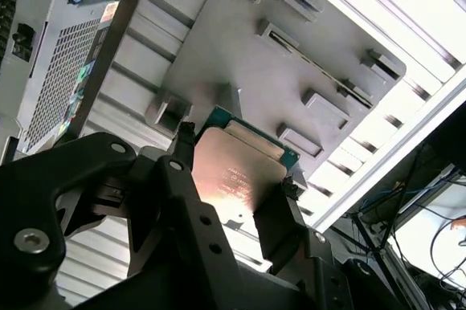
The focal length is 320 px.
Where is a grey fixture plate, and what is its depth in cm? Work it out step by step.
Position in the image: (223, 51)
Endpoints: (193, 26), (362, 119)
Apparent size = sqrt((362 - 193)**2 + (119 - 26)**2) = 193 px
Physical size ~ 21.6 cm
Depth = focal length * physical size / apparent size = 320 * 21.6 / 193 = 35.8 cm
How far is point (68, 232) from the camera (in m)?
0.098
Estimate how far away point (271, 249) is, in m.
0.134
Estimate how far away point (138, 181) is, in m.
0.103
